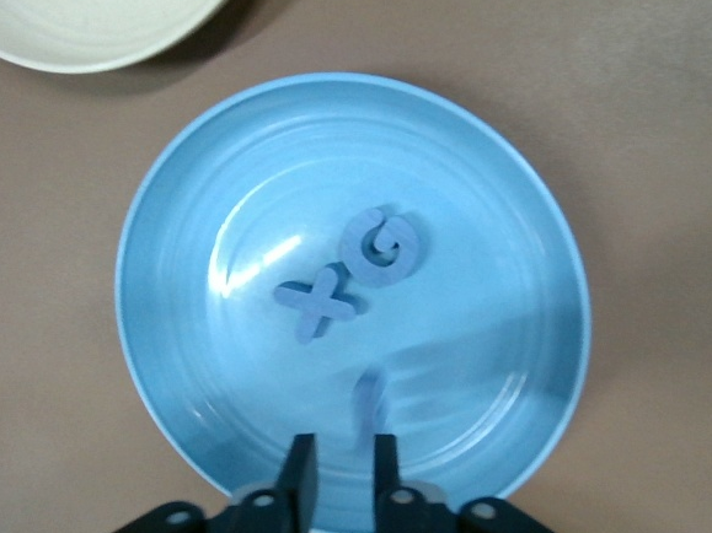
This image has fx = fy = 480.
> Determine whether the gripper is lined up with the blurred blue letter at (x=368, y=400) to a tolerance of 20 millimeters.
yes
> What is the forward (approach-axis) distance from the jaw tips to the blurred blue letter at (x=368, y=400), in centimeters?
5.4 centimeters
